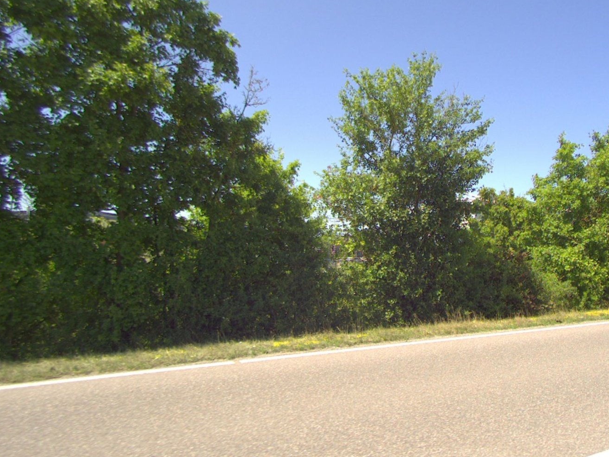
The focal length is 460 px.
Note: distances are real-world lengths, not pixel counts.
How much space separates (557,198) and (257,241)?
10584 millimetres

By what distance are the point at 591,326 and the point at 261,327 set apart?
6.44 metres

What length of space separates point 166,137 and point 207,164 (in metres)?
0.83

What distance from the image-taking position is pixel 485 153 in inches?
426

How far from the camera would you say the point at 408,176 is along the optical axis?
34.3ft

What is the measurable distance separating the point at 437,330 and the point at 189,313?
4467 millimetres

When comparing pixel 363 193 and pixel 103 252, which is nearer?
pixel 103 252

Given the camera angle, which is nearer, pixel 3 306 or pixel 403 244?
pixel 3 306

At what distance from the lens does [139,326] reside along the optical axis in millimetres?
8097

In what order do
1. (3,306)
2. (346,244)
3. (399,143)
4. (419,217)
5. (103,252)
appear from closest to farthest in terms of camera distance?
(3,306) → (103,252) → (419,217) → (399,143) → (346,244)

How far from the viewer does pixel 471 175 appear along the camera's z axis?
10695mm

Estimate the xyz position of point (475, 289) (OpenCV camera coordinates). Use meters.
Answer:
(4.40, 1.51, 11.30)

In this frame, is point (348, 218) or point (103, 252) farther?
point (348, 218)

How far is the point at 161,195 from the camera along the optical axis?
8619 millimetres

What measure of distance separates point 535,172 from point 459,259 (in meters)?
8.37

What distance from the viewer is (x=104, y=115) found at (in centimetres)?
742

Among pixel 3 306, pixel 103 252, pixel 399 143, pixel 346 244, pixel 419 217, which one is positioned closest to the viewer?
pixel 3 306

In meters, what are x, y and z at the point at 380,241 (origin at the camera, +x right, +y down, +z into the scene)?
(1.72, 0.28, 10.20)

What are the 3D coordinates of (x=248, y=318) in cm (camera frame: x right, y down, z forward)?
(-105, 166, 880)

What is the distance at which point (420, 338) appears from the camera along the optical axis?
7.30 meters

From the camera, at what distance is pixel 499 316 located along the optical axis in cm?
973

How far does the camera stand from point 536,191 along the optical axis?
599 inches

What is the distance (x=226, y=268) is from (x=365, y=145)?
5209 mm
